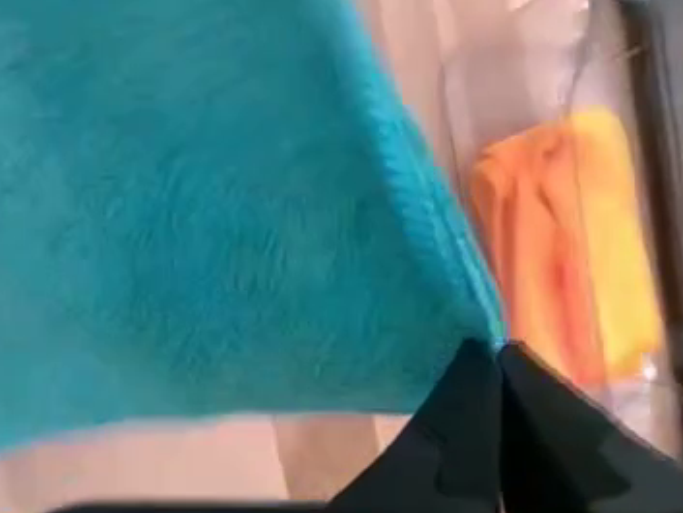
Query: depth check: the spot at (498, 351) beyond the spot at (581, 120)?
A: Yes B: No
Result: B
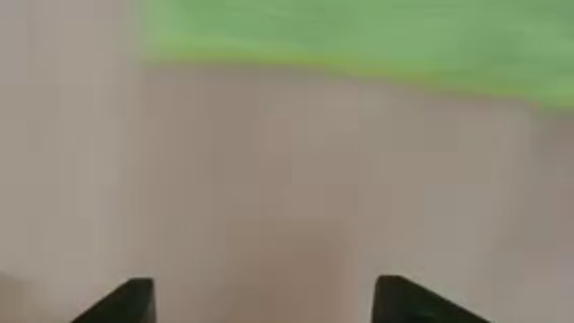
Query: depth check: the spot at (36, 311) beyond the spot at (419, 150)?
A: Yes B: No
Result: A
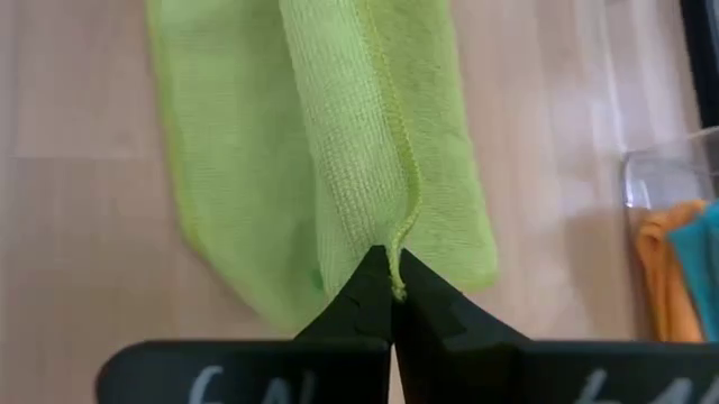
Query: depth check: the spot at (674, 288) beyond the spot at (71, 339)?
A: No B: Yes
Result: B
